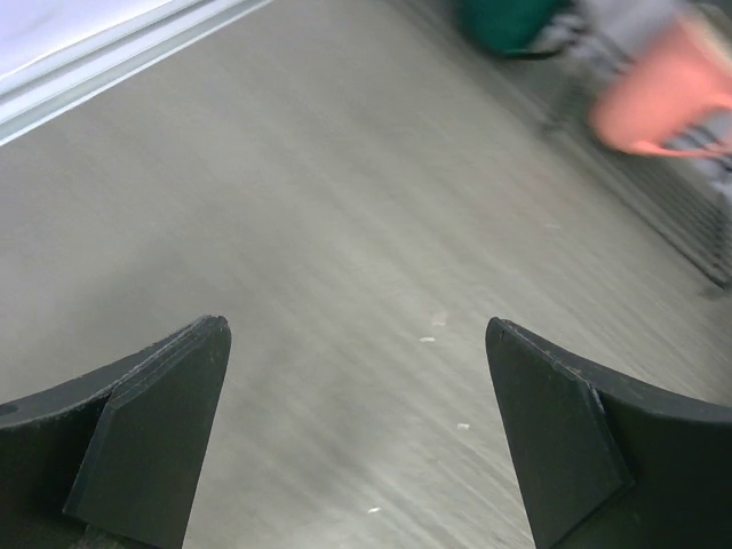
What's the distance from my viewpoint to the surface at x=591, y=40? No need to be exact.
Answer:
45 cm
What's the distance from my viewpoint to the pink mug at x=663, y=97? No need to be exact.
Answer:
35 cm
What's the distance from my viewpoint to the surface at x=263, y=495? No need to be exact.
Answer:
21 cm
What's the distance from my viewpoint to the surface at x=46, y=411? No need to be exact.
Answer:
7 cm
